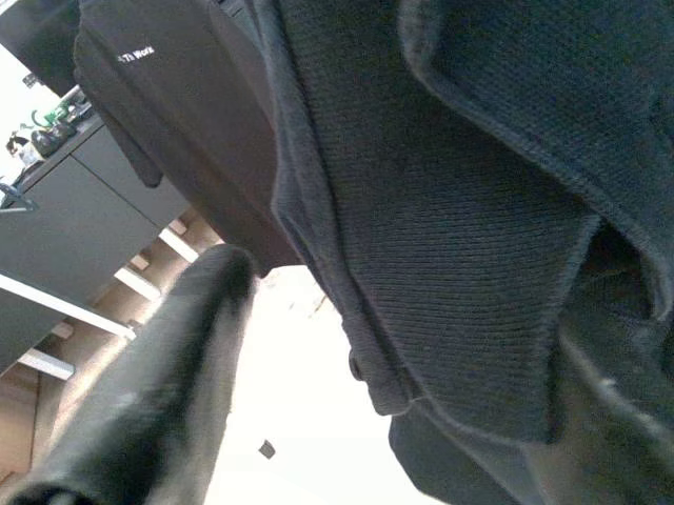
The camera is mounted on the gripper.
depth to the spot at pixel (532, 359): 76 mm.
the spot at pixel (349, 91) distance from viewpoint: 73 mm.
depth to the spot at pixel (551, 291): 74 mm.
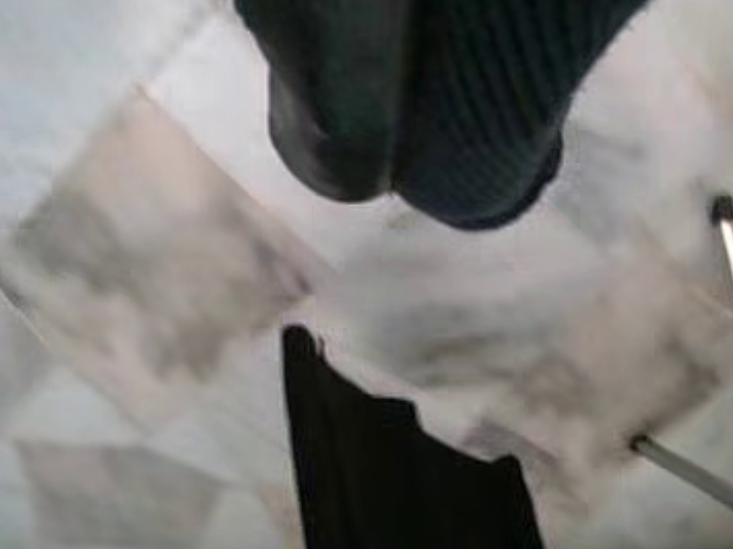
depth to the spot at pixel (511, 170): 69 mm.
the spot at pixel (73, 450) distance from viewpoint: 872 mm.
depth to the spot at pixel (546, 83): 59 mm.
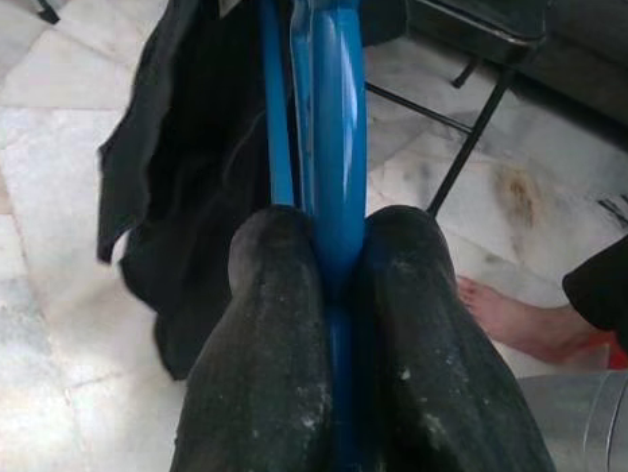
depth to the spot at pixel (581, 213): 1168 mm.
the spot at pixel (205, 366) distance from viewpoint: 64 mm.
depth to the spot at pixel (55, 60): 952 mm.
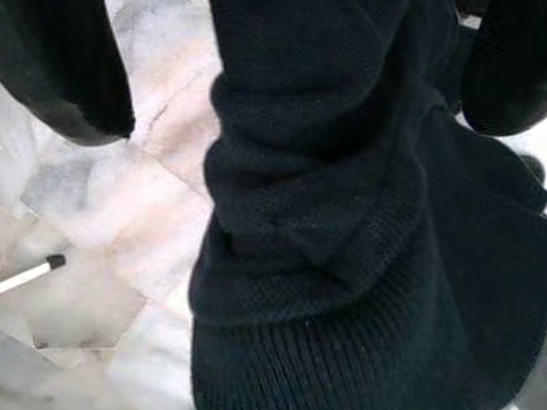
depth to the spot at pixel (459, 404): 100 mm.
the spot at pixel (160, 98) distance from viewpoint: 830 mm.
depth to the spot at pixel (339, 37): 73 mm.
